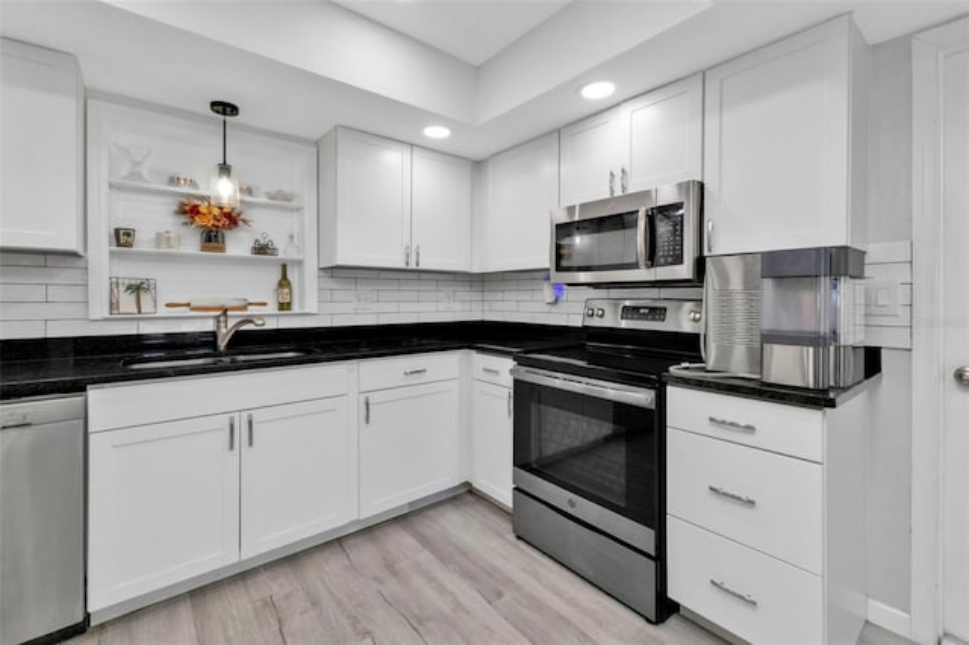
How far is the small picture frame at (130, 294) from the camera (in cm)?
228.1
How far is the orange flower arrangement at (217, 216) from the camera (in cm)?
245.1
